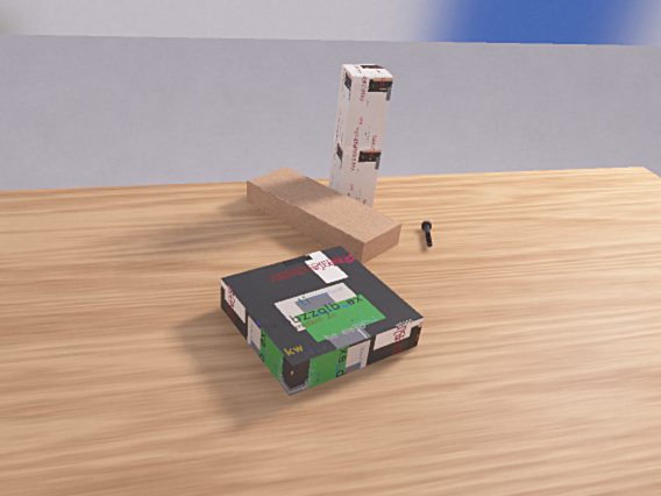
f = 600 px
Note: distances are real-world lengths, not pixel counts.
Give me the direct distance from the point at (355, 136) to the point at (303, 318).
0.255 meters
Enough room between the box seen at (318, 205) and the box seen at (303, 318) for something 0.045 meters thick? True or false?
false
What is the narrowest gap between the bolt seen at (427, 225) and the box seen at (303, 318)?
0.111 meters
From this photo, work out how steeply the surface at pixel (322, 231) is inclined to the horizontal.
90°
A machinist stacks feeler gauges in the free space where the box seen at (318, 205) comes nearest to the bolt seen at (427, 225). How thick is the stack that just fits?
0.029 meters
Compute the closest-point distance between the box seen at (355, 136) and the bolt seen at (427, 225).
0.064 meters
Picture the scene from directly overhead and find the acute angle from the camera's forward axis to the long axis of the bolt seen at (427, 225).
1°
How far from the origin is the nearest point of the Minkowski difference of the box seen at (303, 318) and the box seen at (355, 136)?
0.128 meters
